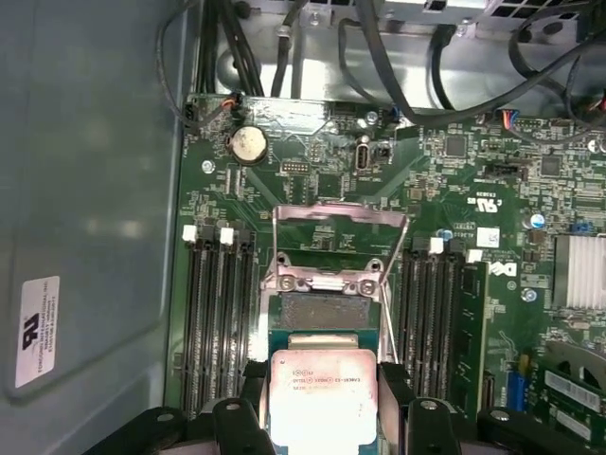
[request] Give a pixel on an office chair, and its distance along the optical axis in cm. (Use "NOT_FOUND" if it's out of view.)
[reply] NOT_FOUND
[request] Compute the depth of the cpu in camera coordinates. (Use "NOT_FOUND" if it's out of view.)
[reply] 15.0 cm
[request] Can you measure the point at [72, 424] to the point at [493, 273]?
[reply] 22.2 cm
